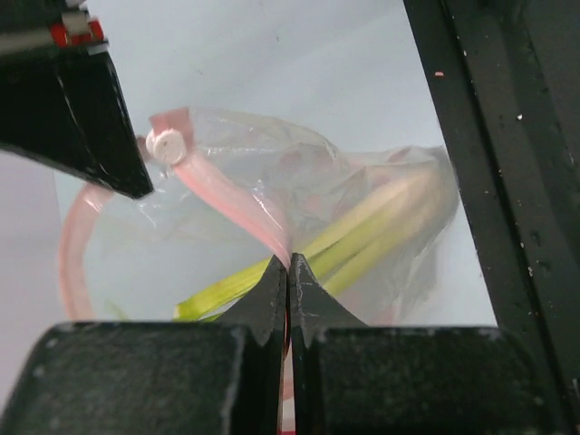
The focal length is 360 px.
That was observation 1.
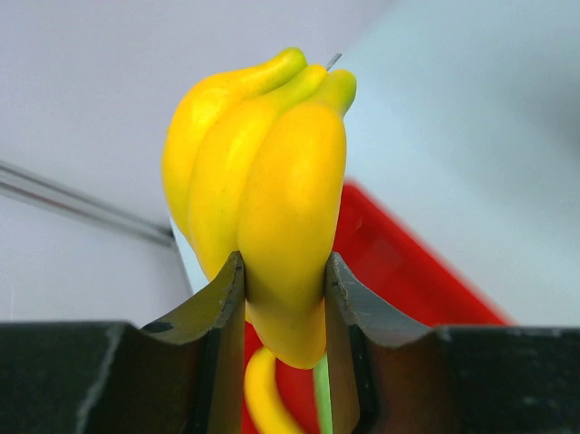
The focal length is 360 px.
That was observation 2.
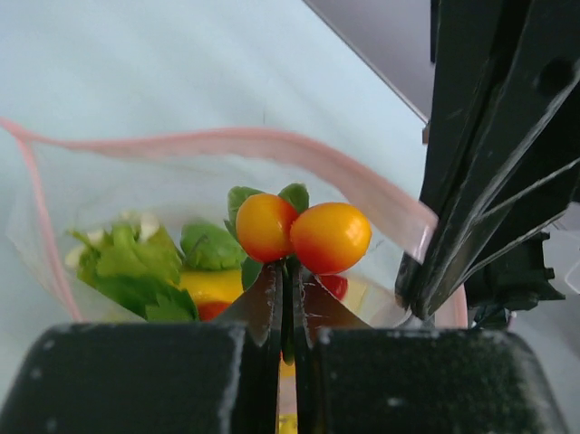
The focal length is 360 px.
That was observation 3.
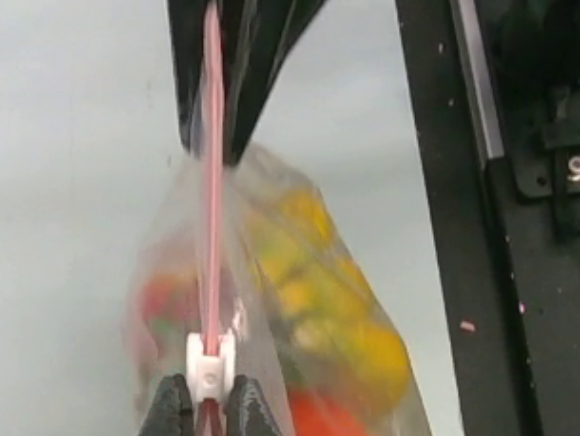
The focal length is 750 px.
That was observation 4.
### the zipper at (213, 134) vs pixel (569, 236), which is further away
It would be pixel (569, 236).

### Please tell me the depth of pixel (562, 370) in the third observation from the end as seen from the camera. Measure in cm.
3.0 cm from the camera.

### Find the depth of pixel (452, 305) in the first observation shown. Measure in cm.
37.1 cm, roughly.

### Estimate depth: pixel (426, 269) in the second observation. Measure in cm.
Approximately 35.1 cm.

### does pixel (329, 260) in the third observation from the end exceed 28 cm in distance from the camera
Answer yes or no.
No

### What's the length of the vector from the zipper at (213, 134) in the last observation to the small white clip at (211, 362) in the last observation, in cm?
About 4.9 cm apart.

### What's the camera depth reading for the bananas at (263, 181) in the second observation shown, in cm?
About 12.0 cm from the camera.

